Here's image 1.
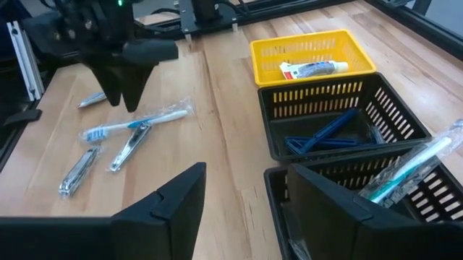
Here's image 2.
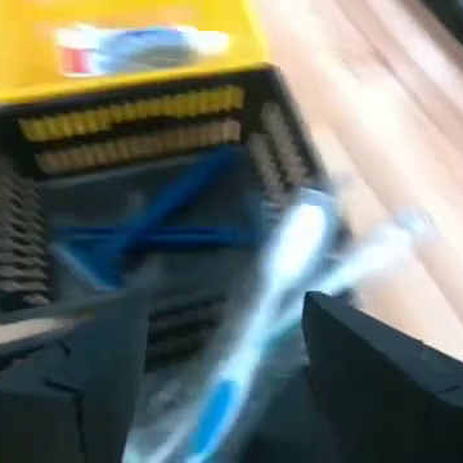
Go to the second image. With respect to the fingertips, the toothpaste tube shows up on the left side of the frame.
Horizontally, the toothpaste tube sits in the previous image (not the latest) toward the right.
